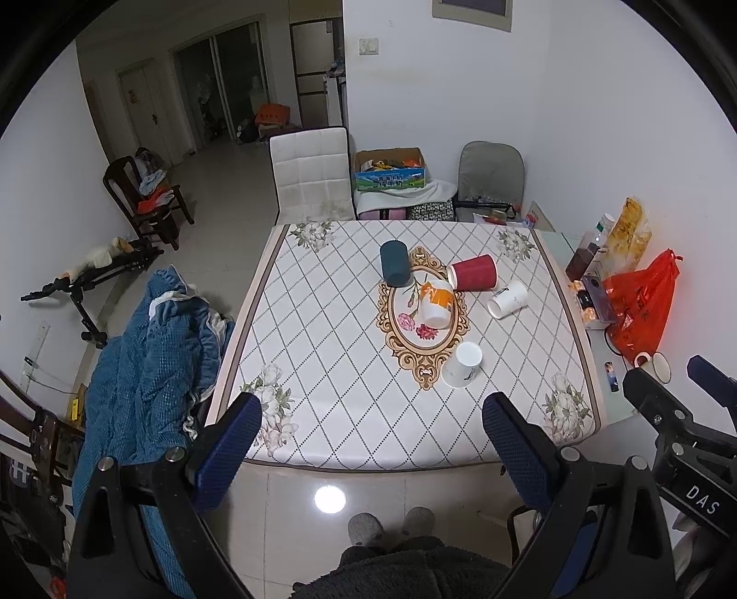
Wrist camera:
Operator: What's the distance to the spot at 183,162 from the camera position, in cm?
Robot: about 342.0 cm
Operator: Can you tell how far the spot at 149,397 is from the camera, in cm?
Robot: about 77.2 cm
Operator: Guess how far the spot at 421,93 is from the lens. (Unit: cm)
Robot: about 106.2 cm
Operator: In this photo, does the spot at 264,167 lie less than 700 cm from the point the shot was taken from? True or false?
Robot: true
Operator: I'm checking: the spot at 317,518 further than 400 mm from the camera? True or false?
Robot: true
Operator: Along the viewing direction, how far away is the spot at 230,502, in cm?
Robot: about 95.2 cm
